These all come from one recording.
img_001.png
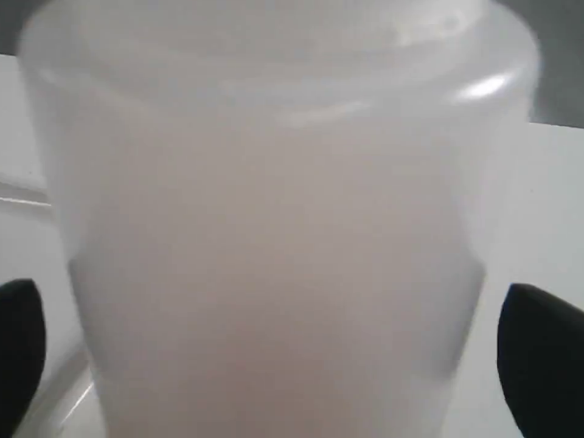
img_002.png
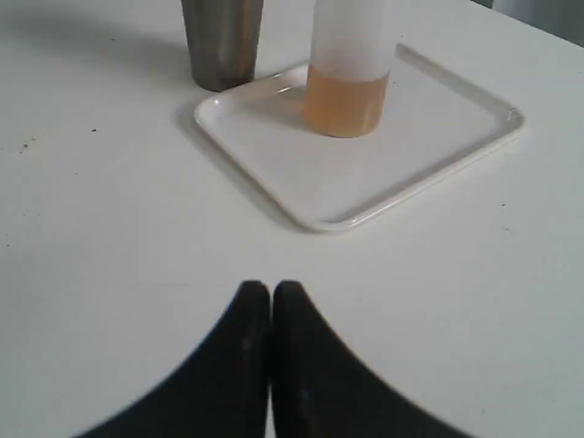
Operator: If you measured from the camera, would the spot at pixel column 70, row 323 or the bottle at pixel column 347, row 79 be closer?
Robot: spot at pixel column 70, row 323
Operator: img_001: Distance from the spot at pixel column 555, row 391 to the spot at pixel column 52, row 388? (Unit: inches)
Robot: 6.0
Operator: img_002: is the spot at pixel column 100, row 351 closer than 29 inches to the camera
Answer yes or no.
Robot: yes
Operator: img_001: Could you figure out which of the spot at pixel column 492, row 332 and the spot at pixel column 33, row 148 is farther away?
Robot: spot at pixel column 33, row 148
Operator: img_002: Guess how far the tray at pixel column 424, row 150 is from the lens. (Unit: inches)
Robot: 19.0
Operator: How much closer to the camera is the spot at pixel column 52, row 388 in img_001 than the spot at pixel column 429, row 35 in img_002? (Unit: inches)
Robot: 18.7
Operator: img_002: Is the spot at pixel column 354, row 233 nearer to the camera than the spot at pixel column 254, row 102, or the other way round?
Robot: spot at pixel column 354, row 233
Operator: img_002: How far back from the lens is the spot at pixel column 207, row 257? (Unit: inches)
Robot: 14.4
